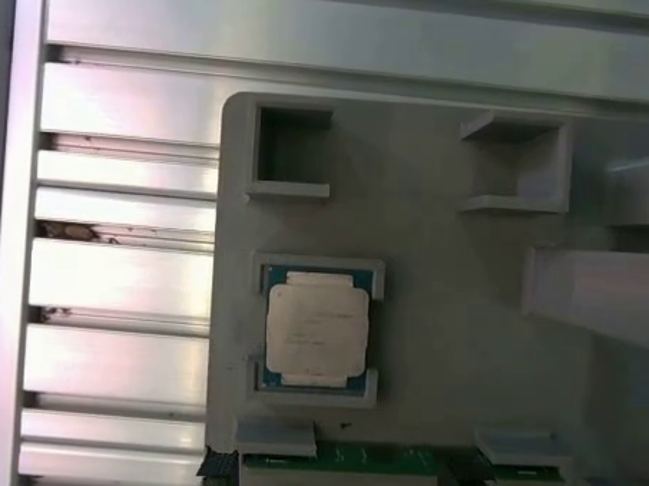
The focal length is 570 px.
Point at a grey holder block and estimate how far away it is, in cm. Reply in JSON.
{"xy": [525, 149], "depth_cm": 24.7}
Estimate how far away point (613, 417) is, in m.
0.265
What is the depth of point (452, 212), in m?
0.256
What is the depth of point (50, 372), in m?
0.262
